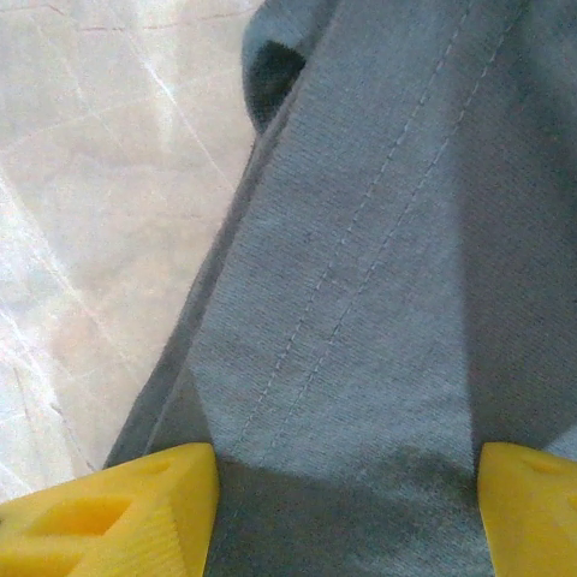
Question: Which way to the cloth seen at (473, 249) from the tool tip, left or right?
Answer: Right.

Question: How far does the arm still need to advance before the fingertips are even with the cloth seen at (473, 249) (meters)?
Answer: 0.009 m.

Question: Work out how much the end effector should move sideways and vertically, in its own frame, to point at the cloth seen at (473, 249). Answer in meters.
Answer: Right 0.022 m / up 0.043 m.

